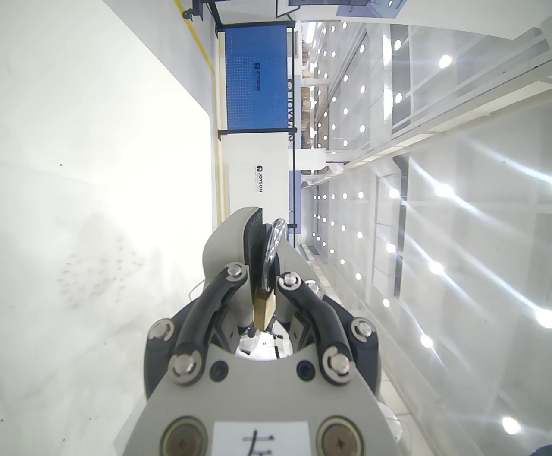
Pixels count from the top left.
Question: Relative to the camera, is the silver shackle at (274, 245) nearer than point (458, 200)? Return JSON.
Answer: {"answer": true}

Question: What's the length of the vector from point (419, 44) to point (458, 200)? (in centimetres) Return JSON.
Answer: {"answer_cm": 291.0}

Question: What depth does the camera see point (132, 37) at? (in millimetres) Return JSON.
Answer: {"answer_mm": 286}

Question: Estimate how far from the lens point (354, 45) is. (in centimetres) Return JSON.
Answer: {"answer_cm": 492.3}

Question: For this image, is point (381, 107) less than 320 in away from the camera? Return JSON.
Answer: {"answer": true}

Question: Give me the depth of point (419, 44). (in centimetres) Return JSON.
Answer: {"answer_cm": 339.3}

